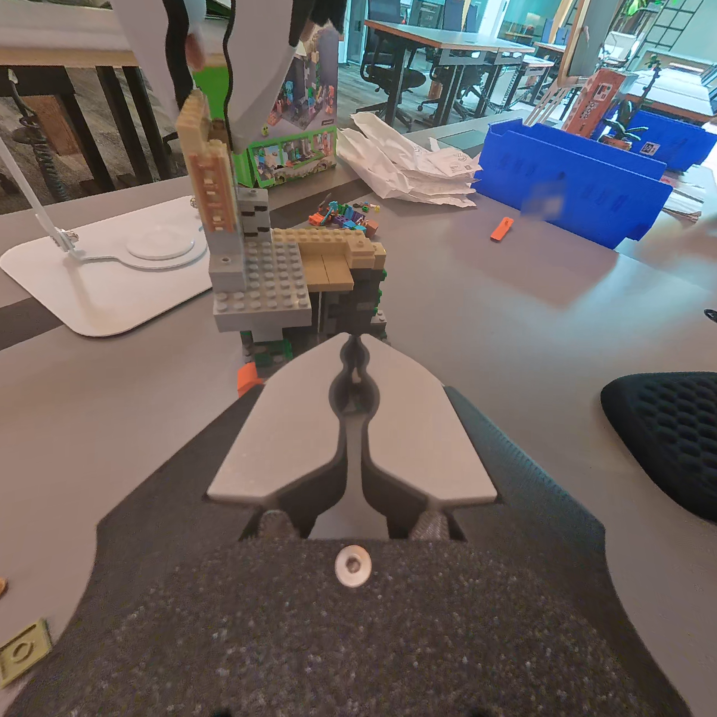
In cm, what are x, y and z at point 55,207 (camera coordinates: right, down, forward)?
(-34.4, -17.1, 34.1)

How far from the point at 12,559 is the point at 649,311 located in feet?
2.038

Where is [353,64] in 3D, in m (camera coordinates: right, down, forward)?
(-0.077, -4.855, 4.960)

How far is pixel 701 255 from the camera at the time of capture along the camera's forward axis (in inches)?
21.06

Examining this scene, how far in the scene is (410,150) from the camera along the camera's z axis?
0.469 metres

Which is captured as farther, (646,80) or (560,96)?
(646,80)

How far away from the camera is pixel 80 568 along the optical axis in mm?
154

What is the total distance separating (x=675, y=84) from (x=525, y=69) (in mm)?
1933

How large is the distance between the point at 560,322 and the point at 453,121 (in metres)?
4.621

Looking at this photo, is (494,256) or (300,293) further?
(494,256)

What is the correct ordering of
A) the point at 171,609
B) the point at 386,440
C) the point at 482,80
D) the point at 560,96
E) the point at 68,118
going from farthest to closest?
the point at 482,80 > the point at 68,118 > the point at 560,96 > the point at 386,440 > the point at 171,609

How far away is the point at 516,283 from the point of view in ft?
1.263

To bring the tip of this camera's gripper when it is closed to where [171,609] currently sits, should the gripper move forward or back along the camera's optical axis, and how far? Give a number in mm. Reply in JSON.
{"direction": "back", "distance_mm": 100}

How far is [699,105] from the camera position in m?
1.923

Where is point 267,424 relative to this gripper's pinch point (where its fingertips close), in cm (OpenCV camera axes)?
(-2.3, 2.7, -6.3)

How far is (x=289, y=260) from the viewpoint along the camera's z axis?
184mm

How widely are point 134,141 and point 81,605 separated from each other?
2065 millimetres

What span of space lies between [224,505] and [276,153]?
1.633 feet

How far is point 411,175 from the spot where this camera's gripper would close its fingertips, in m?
0.451

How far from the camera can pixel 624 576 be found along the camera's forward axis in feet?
0.618

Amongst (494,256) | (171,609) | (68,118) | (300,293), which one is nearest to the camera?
(171,609)

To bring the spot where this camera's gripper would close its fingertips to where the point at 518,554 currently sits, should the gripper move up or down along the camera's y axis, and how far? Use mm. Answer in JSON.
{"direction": "down", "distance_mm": 45}

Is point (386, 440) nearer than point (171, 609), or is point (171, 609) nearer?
point (171, 609)

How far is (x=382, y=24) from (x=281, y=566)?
3.639m

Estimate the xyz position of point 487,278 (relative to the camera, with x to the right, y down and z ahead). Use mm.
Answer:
(165, -101, 383)

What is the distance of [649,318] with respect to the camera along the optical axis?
14.93 inches

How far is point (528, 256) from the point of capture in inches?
17.12
